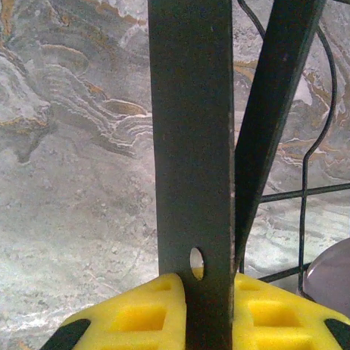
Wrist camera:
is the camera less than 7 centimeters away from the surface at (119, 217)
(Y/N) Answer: N
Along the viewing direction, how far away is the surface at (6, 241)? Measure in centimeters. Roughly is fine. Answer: Roughly 11 centimeters.
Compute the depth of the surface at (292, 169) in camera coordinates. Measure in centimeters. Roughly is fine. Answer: That's 16 centimeters.
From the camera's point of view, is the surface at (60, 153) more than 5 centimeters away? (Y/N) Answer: Y
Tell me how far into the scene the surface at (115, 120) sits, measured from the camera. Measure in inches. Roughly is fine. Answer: Depth: 5 inches.
